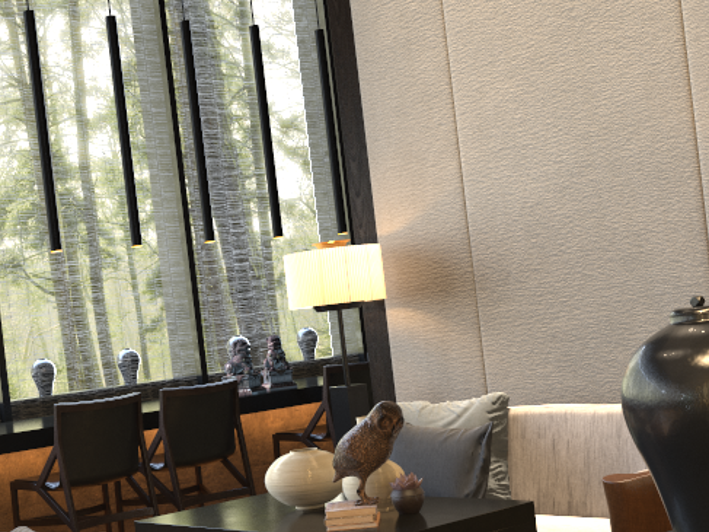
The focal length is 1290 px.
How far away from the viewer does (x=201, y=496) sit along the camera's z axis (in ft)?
20.0

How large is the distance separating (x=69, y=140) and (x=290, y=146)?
1.86 meters

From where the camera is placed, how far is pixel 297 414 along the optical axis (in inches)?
297

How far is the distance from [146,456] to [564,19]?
2760 mm

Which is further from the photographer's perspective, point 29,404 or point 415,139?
point 29,404

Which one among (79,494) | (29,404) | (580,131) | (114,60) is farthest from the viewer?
(29,404)

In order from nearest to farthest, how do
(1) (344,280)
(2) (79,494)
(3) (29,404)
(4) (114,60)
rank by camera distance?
1. (1) (344,280)
2. (2) (79,494)
3. (4) (114,60)
4. (3) (29,404)

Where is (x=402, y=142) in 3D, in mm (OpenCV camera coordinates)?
(180, -475, 5065)

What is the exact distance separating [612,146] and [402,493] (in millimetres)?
1572

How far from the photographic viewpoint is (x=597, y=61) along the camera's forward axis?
4.40 metres

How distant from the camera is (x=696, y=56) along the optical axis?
4144 millimetres

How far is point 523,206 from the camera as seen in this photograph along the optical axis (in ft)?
15.3

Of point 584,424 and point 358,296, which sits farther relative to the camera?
point 358,296

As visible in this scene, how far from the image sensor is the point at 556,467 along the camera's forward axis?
422 cm

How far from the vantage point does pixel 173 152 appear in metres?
8.66

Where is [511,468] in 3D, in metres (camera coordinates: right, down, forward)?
(0.52, 0.68, 4.35)

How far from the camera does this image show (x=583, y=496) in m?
4.13

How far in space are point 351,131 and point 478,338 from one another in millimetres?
1021

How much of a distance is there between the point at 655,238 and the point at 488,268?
70 centimetres

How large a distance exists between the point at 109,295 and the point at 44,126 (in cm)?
185

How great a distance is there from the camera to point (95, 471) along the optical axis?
5.75 m

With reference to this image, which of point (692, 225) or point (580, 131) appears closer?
point (692, 225)

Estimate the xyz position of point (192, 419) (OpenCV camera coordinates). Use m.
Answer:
(-0.77, 0.73, 6.11)
